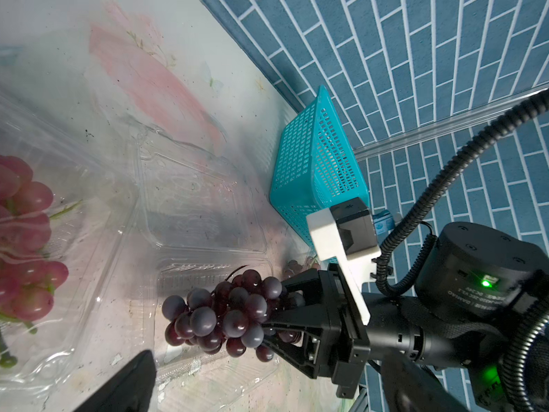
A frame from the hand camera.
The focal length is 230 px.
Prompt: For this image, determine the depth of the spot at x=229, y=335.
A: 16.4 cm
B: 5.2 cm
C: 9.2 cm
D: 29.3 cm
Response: A

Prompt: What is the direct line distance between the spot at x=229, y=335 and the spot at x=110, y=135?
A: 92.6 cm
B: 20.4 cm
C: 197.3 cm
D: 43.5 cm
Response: B

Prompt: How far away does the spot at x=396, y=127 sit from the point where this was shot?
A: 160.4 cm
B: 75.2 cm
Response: B

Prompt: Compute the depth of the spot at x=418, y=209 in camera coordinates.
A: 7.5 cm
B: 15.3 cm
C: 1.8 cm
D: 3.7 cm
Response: B

